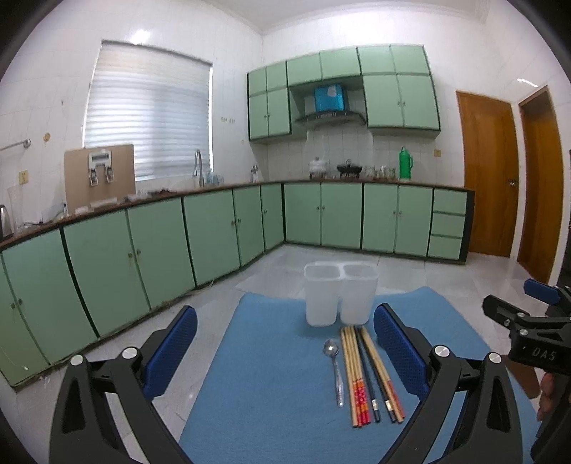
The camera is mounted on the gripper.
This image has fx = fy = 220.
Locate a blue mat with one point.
(278, 375)
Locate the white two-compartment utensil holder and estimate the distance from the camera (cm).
(339, 294), 41.7 cm
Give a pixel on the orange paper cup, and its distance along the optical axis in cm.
I'd need a view that shows the orange paper cup, and this one doesn't.
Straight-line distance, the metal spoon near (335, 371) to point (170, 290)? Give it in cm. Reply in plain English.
It's about 137.0 cm.
